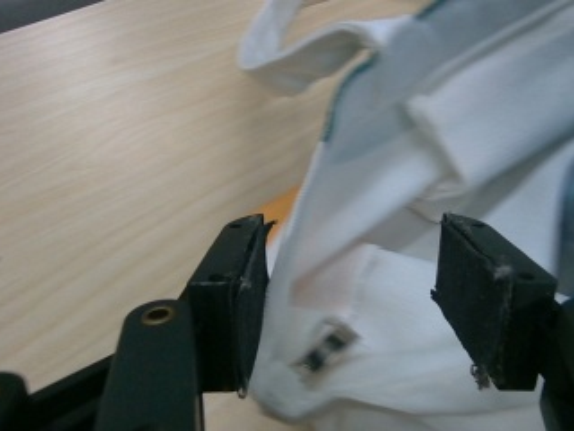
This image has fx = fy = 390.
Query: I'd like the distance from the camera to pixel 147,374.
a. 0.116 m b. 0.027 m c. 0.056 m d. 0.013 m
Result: c
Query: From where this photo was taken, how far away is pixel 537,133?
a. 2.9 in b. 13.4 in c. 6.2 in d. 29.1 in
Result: c
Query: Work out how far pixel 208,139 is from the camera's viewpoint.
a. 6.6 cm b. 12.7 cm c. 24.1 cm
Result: c
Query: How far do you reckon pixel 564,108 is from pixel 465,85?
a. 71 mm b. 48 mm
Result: b
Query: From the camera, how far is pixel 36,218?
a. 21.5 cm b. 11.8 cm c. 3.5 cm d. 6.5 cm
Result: a
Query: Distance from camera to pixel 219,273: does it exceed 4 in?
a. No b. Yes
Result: a
